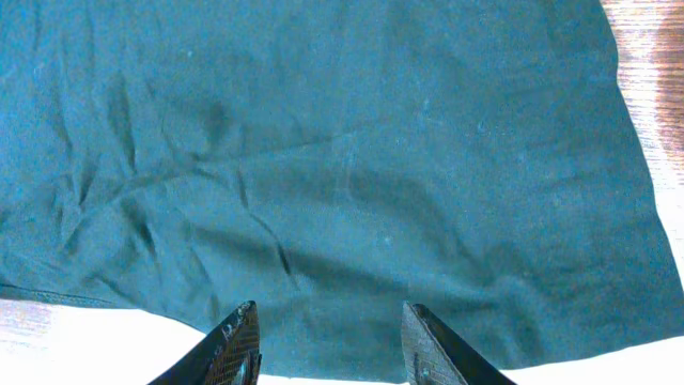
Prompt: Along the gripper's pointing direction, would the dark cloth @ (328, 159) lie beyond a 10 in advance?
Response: no

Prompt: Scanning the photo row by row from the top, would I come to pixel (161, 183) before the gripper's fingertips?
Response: yes

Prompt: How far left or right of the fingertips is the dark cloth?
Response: 0.3 in left

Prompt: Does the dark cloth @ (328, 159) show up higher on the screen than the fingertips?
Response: yes

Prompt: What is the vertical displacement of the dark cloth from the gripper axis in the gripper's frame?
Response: 0.1 in up

